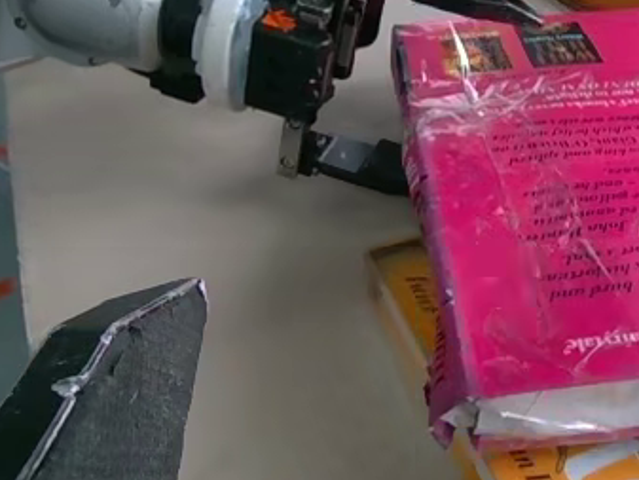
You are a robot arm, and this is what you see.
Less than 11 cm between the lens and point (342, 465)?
No.

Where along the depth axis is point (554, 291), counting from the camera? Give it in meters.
0.210

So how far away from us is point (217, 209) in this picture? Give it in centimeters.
31.9

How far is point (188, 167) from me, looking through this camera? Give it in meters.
0.339

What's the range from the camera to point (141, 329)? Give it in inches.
3.3

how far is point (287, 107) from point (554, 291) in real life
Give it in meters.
0.133

